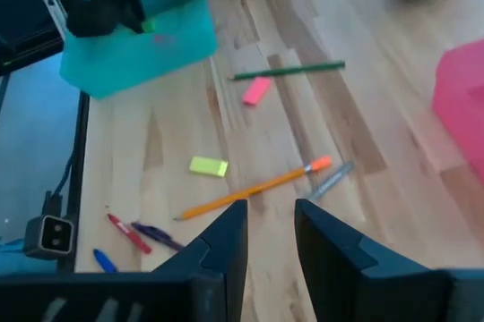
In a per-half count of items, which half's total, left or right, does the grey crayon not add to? Left.
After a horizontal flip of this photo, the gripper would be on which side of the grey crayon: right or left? Right.
